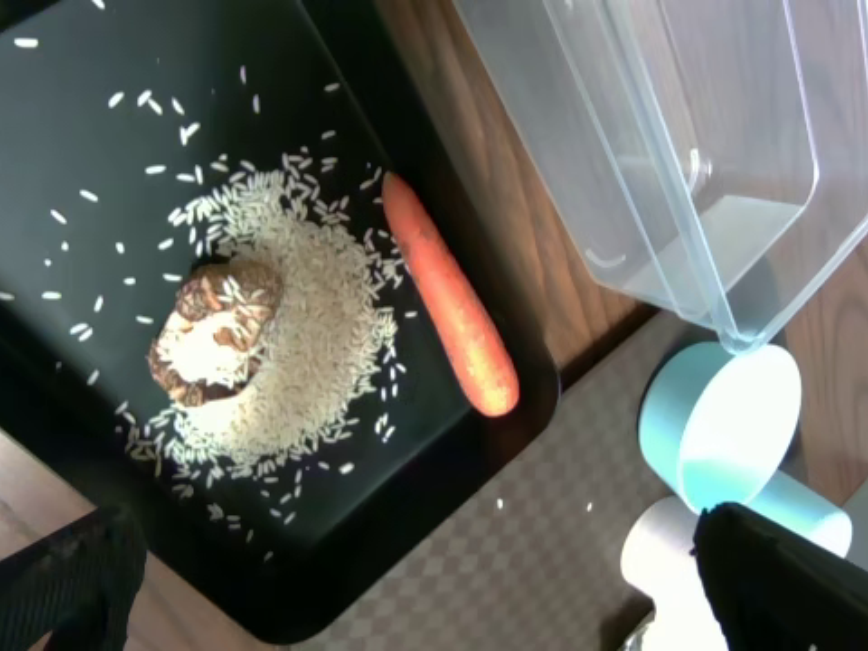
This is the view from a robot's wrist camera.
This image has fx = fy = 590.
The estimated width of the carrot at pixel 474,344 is 2.2 centimeters.
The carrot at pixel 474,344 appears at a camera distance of 28.8 centimeters.
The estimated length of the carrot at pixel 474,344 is 13.1 centimeters.
